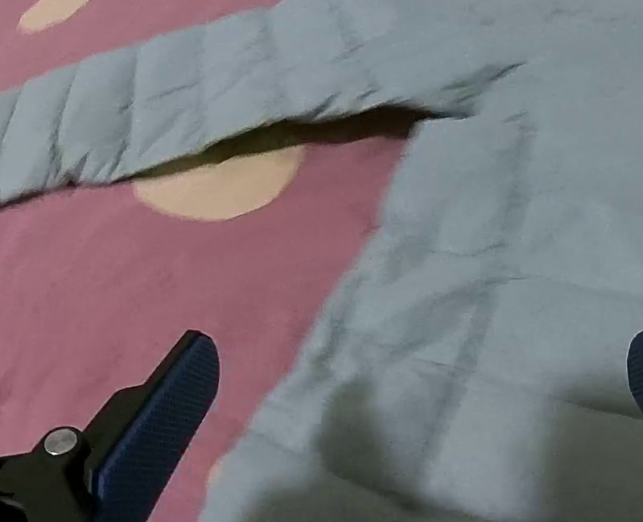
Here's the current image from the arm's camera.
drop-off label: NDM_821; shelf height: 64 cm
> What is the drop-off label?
The drop-off label is NDM_821.
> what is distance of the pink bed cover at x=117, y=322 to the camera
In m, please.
0.222 meters.
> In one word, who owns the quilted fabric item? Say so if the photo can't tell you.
Unknown
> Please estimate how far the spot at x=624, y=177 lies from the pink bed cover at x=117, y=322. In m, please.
0.253 meters.
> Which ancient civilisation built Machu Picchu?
The Inca civilisation built Machu Picchu.
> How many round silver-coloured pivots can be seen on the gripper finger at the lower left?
There is one round silver-coloured pivot.
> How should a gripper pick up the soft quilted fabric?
Pinch a fold and lift gently.
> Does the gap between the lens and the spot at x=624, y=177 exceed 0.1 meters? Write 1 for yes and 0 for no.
1
